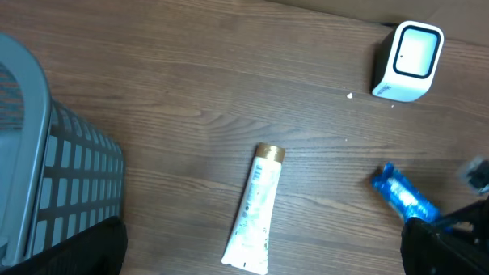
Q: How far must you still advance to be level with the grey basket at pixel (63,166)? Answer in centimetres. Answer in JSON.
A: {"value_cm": 13.7}
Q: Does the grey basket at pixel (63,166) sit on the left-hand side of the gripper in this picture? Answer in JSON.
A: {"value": true}
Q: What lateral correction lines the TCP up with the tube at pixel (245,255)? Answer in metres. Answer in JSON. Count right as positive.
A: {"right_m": -0.024}
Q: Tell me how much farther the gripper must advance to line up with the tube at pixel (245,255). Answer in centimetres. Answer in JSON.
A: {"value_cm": 23.3}
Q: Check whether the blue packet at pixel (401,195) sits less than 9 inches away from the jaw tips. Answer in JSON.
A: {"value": false}
